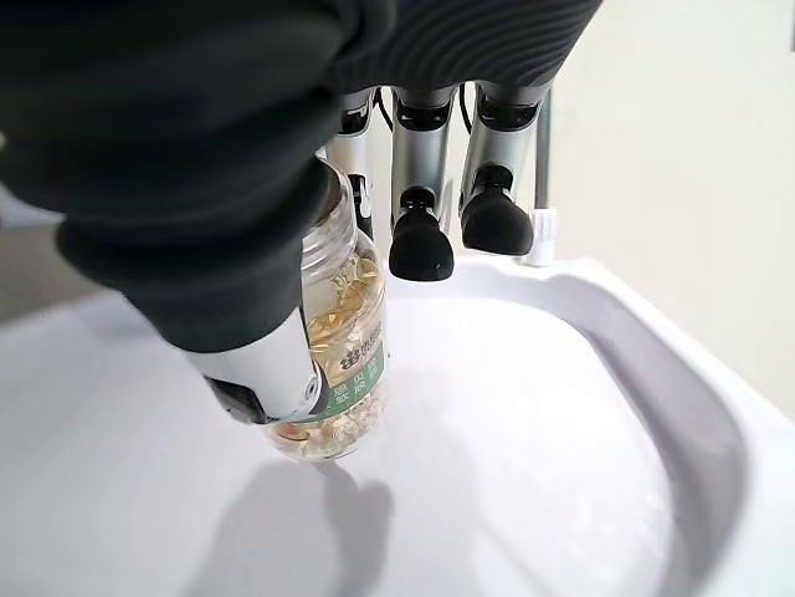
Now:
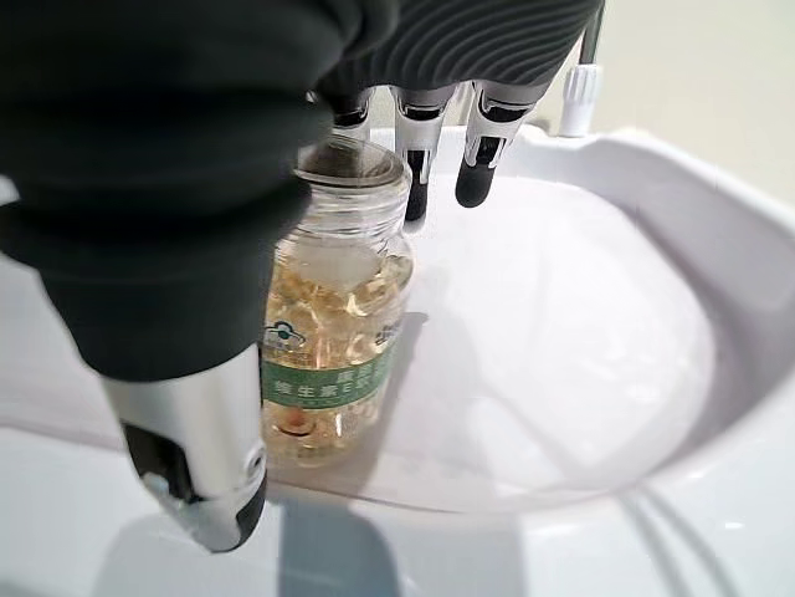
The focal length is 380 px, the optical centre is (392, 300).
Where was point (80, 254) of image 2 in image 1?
on the gripper
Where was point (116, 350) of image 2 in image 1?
on the gripper
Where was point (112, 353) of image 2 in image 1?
on the gripper
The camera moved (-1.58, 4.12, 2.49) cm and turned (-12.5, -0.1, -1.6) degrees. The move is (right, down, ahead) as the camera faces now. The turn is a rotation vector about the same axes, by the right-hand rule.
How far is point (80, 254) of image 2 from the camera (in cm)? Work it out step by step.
In image 1: it moves with the camera, so can't triangulate
Estimated depth ≈ 4.1 cm
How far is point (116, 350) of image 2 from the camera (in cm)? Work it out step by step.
In image 1: it moves with the camera, so can't triangulate
Estimated depth ≈ 4.8 cm
